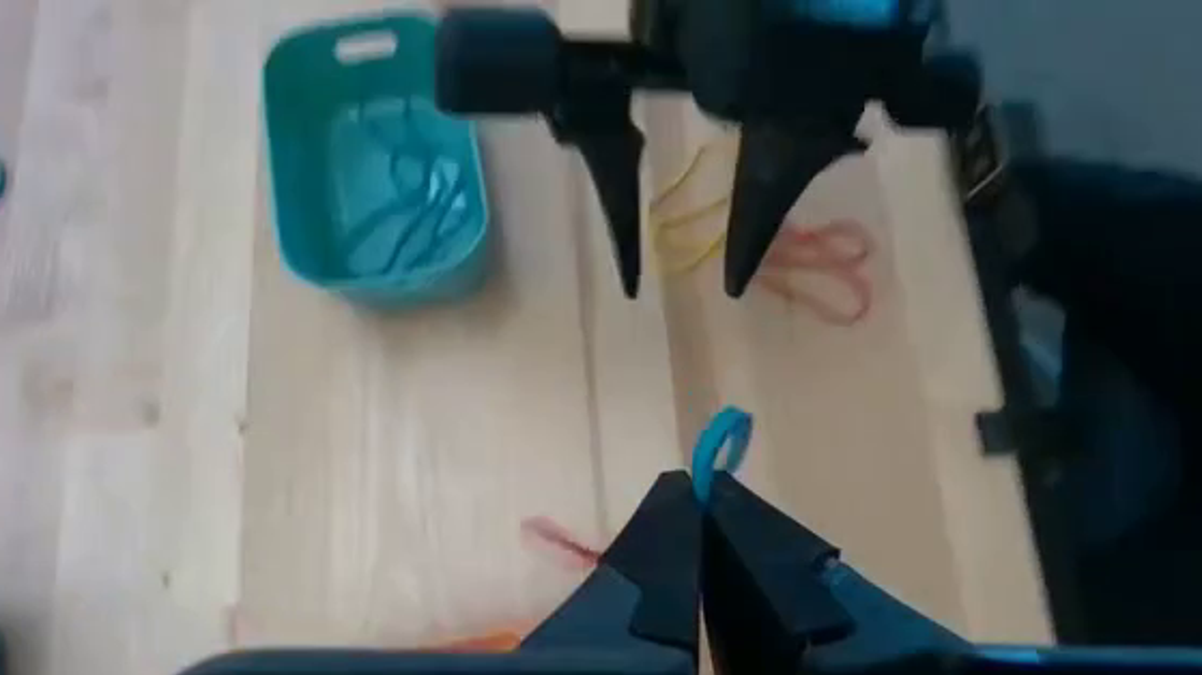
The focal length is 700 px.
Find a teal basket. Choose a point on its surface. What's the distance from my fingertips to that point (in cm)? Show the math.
Where the fingertips would meet: pixel (693, 515), depth ≈ 11.0 cm
Teal basket: pixel (377, 179), depth ≈ 41.0 cm
Ahead = object depth - fingertip depth = 41.0 - 11.0 = 30.0 cm
Right of the fingertips ≈ -15.9 cm
Down from the fingertips ≈ -14.6 cm
Straight-line distance = √(ahead² + right² + down²) = √(30.0² + (-15.9)² + (-14.6)²) = 37.0 cm
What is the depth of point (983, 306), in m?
0.41
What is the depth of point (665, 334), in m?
0.40
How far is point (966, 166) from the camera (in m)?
0.41
